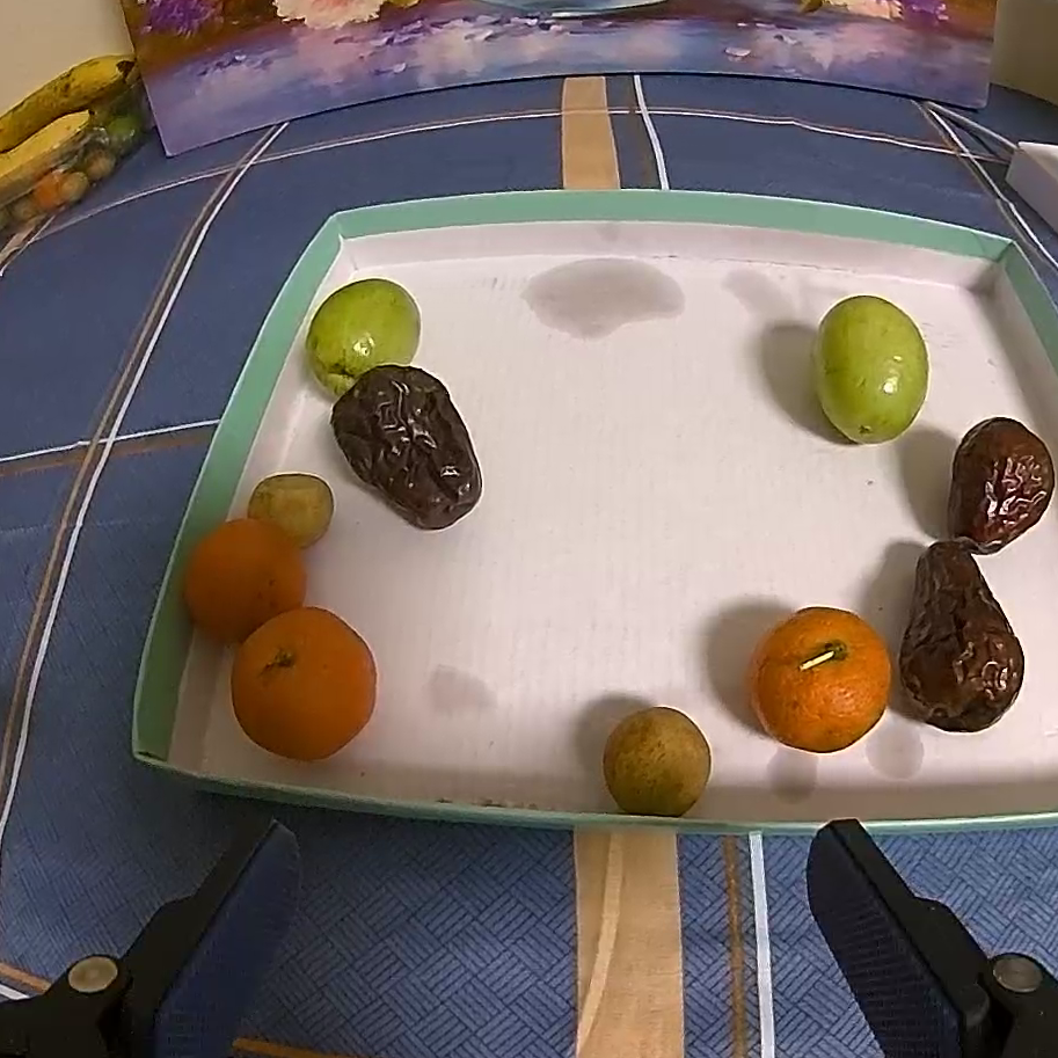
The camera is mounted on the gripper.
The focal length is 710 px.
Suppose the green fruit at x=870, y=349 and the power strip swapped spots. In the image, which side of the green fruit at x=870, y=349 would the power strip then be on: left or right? left
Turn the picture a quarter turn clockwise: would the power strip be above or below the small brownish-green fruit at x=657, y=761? below
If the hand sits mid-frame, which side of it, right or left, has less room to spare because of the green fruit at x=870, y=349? right
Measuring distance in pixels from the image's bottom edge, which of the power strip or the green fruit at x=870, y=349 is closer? the green fruit
